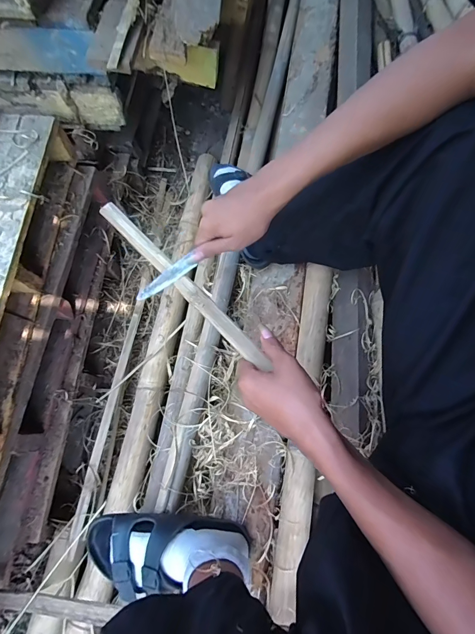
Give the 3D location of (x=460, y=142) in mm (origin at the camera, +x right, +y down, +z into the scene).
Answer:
(200, -157, 292)

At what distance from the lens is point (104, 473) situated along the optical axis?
79.2cm

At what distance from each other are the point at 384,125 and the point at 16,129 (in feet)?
2.363

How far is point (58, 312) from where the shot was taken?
72.3 cm

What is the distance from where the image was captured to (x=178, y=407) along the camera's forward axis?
25.62 inches

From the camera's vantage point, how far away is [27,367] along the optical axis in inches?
25.06

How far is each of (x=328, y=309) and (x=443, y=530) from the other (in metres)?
0.394

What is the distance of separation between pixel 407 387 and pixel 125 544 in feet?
1.597

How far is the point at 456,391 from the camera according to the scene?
397 mm

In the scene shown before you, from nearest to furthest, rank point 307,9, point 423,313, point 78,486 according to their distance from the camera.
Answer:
1. point 423,313
2. point 78,486
3. point 307,9

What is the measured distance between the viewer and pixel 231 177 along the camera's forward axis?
691 mm

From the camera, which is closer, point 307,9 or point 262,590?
point 262,590

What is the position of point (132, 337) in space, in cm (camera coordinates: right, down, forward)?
(-27.0, 5.4, 83.5)

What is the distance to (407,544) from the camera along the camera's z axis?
0.262 m

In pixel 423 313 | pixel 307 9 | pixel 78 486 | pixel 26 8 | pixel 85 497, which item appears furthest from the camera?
pixel 307 9

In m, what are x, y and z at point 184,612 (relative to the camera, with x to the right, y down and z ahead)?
(-0.053, 0.293, 0.323)

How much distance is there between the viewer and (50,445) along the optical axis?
2.290 feet

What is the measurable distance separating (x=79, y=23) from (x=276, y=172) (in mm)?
575

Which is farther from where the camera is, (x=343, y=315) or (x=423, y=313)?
(x=343, y=315)

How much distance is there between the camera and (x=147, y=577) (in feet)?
1.559

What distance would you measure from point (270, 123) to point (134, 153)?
1.358ft

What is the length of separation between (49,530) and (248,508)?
1.429ft

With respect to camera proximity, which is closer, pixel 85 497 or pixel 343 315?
pixel 343 315
